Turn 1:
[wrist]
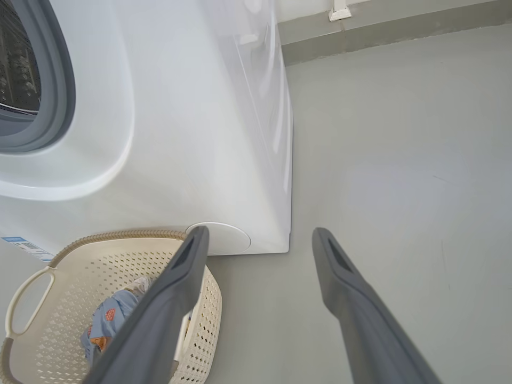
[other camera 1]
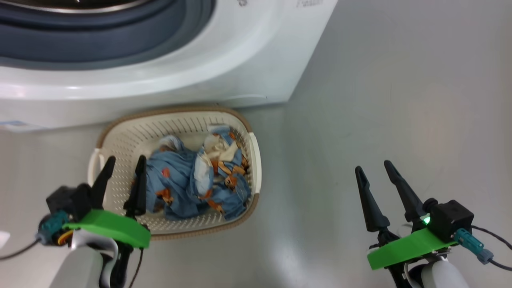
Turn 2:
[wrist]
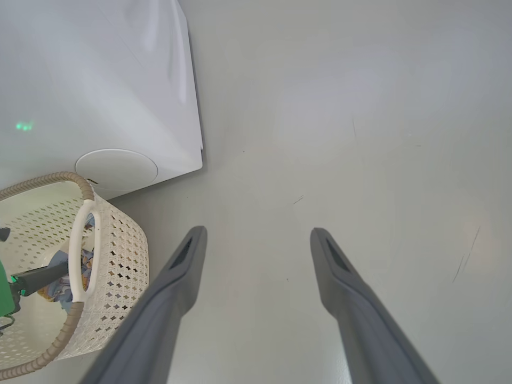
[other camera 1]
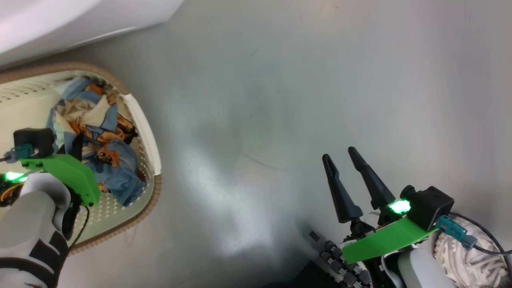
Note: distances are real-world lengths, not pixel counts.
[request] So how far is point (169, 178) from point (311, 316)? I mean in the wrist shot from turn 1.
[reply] 28.8 cm.
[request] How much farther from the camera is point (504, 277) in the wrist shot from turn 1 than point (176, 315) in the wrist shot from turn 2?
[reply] 28.1 cm.
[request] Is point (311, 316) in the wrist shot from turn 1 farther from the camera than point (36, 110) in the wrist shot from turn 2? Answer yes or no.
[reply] Yes.
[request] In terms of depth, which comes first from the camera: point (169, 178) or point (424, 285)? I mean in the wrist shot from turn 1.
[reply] Point (169, 178).
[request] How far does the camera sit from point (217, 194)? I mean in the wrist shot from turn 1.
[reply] 34.2 cm.
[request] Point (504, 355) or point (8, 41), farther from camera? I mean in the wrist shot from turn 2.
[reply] Point (504, 355).
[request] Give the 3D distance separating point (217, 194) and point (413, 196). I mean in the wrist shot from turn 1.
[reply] 36.1 cm.
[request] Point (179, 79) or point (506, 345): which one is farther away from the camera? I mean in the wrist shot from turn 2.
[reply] Point (179, 79).
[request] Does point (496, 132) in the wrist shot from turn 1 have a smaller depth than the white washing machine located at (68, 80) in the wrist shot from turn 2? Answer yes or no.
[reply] No.
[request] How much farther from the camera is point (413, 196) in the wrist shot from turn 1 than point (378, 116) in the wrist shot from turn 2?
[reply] 8.1 cm.
